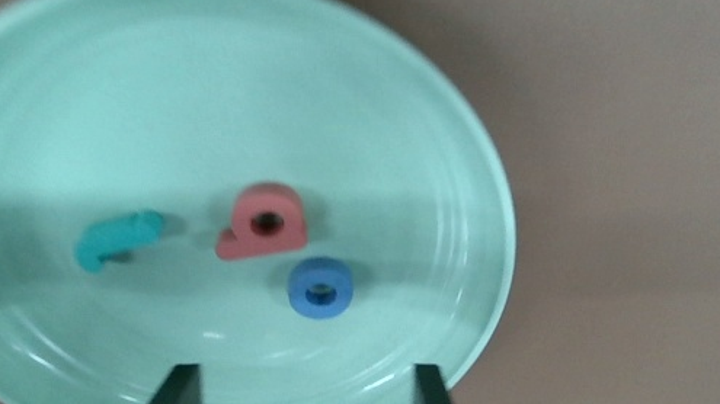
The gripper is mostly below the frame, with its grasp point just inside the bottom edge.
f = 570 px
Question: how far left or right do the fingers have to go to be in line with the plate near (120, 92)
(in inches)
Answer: Left 2.3 in

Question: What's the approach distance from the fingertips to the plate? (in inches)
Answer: About 0.7 in

